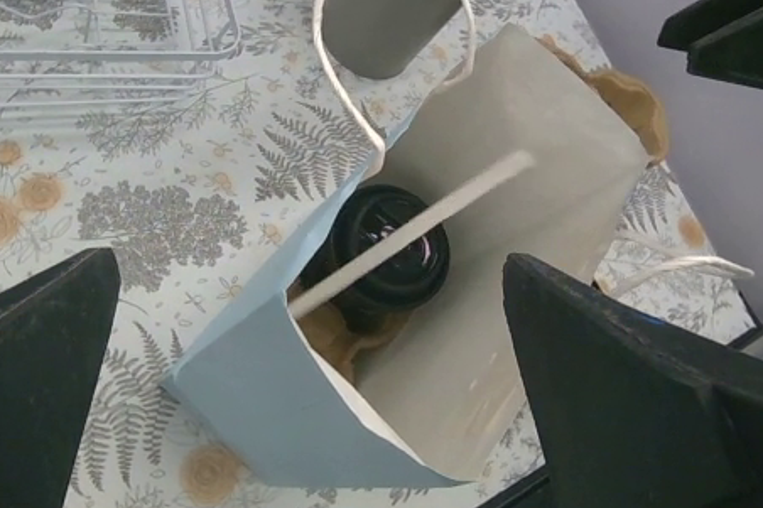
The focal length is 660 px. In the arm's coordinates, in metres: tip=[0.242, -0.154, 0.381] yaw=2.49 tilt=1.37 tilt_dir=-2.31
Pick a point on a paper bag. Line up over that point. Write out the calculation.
Paper bag: at (434, 400)
Spot straight below the gripper: (93, 438)
Gap right in the image ≈ 0.147 m
Gap up in the image ≈ 0.008 m
Image right, in the arm's axes = (cos(yaw), sin(yaw)) = (cos(2.49), sin(2.49)) = (-0.795, 0.606)
Image up, in the arm's axes = (-sin(yaw), cos(yaw)) = (-0.606, -0.795)
Move = gap right × image right + gap up × image up = 0.147 × (-0.795, 0.606) + 0.008 × (-0.606, -0.795) = (-0.122, 0.083) m
New position = tip + move = (0.242, -0.154) + (-0.122, 0.083) = (0.120, -0.071) m
Length of the move = √((-0.122)² + 0.083²) = 0.148 m
Already lined up (within 0.02 m)? 0.148 ≥ 0.02, so no
